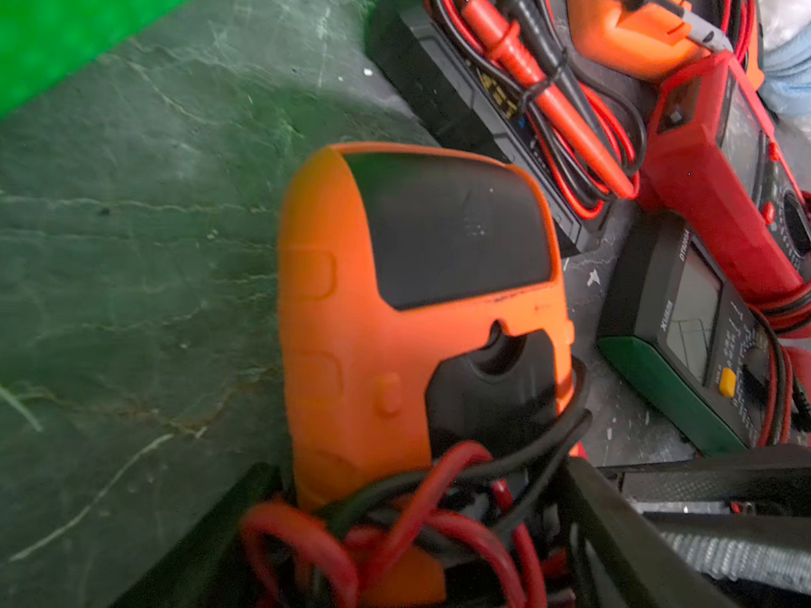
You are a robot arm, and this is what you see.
Q1. Which way to the small black multimeter at (684, 340) from the tool tip, left or right?
A1. right

Q2. Give the end-effector-frame move to the orange multimeter at (425, 325), all three parts. Give it in centimeters. Number only. Use signs: + is right and down and forward.
A2. [+0.1, -4.6, -0.2]

Q3. Along the approach axis only, how far from the fingertips to the small black multimeter at (684, 340), in centimeters? Number only.
A3. 8.1

